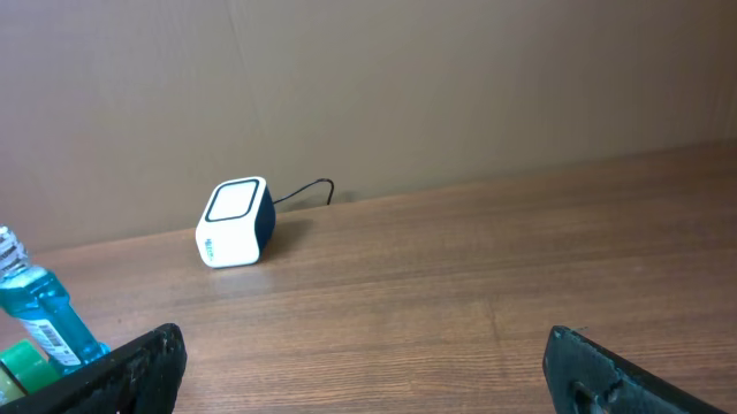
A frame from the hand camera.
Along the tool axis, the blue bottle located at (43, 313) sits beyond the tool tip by 173 millimetres.
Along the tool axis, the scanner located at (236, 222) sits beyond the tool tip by 379 millimetres.
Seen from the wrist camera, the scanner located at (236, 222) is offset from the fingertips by 177 millimetres left.
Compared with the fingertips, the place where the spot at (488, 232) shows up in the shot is higher.
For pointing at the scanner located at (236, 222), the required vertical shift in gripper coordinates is down.
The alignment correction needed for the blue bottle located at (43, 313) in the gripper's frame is 273 millimetres left and 141 millimetres down.
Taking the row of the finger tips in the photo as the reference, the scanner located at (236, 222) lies above it.
